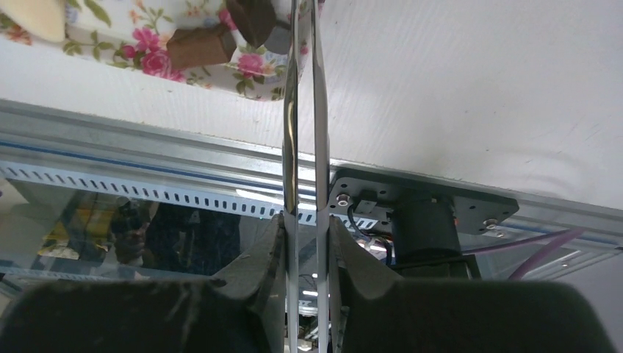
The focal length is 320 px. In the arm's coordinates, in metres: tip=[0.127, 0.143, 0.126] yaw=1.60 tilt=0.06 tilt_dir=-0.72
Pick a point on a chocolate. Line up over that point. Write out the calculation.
Chocolate: pixel (200, 47)
Where the gripper would land: (316, 79)
Gap right in the image ≈ -0.065 m
Gap up in the image ≈ 0.034 m
Image right, in the arm's axes = (cos(yaw), sin(yaw)) = (cos(1.60), sin(1.60)) = (-0.029, 1.000)
Image up, in the arm's axes = (-sin(yaw), cos(yaw)) = (-1.000, -0.029)
Move = gap right × image right + gap up × image up = -0.065 × (-0.029, 1.000) + 0.034 × (-1.000, -0.029) = (-0.032, -0.066) m
Target = tip + move = (0.127, 0.143) + (-0.032, -0.066) = (0.095, 0.077) m
Distance to move = √((-0.032)² + (-0.066)²) = 0.073 m
Lined up to begin with (within 0.02 m)? 0.073 ≥ 0.02, so no
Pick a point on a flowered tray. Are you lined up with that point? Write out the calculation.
Flowered tray: pixel (120, 29)
Where the gripper would land: (316, 79)
Gap right in the image ≈ -0.119 m
Gap up in the image ≈ 0.032 m
Image right, in the arm's axes = (cos(yaw), sin(yaw)) = (cos(1.60), sin(1.60)) = (-0.029, 1.000)
Image up, in the arm's axes = (-sin(yaw), cos(yaw)) = (-1.000, -0.029)
Move = gap right × image right + gap up × image up = -0.119 × (-0.029, 1.000) + 0.032 × (-1.000, -0.029) = (-0.029, -0.120) m
Target = tip + move = (0.127, 0.143) + (-0.029, -0.120) = (0.098, 0.023) m
Distance to move = √((-0.029)² + (-0.120)²) = 0.123 m
Lined up (within 0.02 m)? 0.123 ≥ 0.02, so no
